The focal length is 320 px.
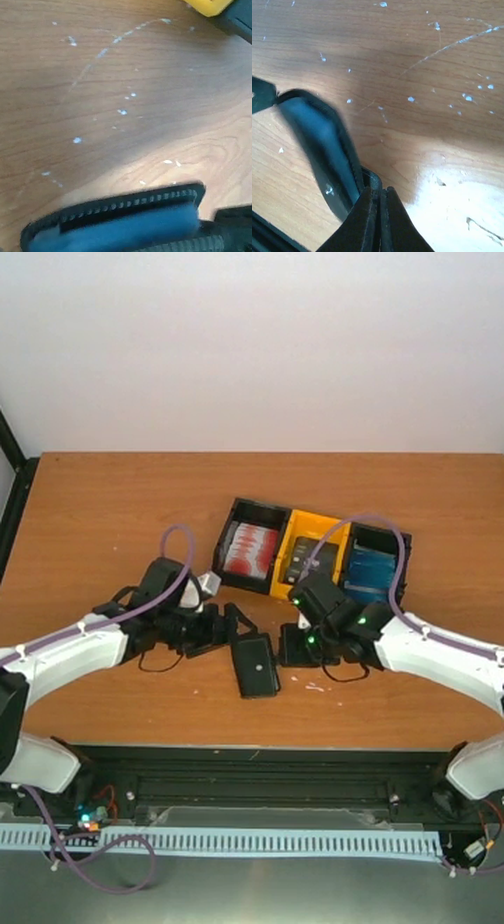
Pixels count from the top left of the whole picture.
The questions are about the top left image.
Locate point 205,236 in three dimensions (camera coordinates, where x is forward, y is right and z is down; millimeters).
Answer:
(123, 31, 44)

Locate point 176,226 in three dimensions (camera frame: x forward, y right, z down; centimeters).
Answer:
(12.1, 2.0, 3.9)

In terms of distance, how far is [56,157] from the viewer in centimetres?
17.6

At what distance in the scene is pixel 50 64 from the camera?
172 mm

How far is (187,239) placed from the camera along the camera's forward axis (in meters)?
0.119

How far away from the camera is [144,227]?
11.7 cm

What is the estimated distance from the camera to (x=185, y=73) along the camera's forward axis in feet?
0.863

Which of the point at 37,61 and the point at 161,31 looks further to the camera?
the point at 161,31

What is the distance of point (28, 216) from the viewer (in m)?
0.163

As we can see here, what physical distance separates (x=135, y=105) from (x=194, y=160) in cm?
8.9

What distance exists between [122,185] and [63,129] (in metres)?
0.061

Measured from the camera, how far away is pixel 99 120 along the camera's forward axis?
198mm

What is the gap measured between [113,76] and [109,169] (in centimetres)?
5.9

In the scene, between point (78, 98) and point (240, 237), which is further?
point (78, 98)

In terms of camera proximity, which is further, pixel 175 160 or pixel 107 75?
pixel 175 160

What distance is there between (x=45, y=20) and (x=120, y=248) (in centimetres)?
12.0

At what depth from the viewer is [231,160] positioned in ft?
1.080
